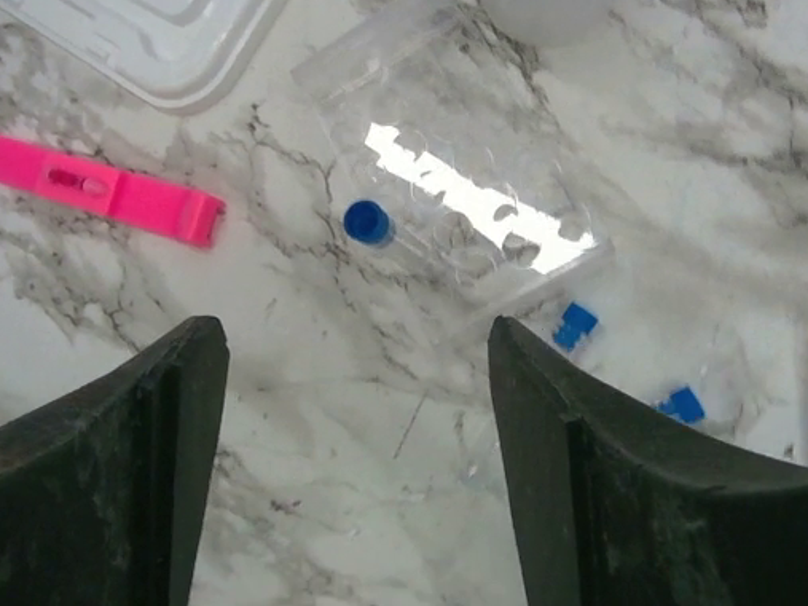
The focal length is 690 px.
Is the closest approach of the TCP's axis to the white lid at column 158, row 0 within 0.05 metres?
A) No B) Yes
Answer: A
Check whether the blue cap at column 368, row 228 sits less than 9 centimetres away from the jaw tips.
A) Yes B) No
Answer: A
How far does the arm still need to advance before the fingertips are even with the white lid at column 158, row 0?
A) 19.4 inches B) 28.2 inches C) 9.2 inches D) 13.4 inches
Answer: C
